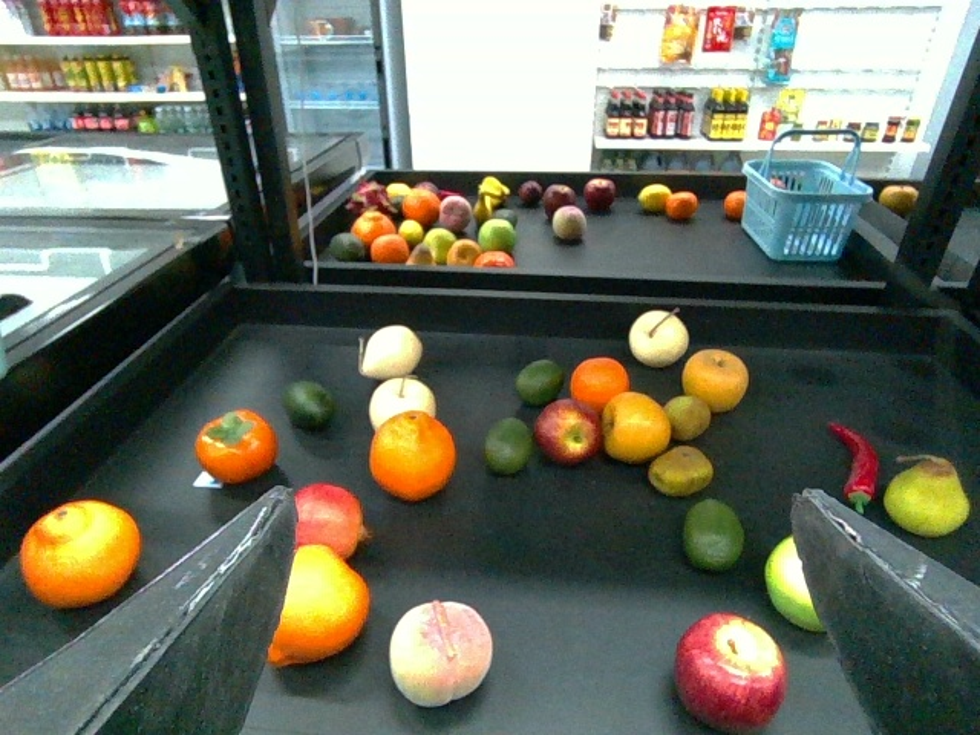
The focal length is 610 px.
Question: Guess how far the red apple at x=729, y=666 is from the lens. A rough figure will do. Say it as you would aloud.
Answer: Eighteen inches.

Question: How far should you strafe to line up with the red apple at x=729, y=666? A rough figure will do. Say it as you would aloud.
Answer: Right seven inches.

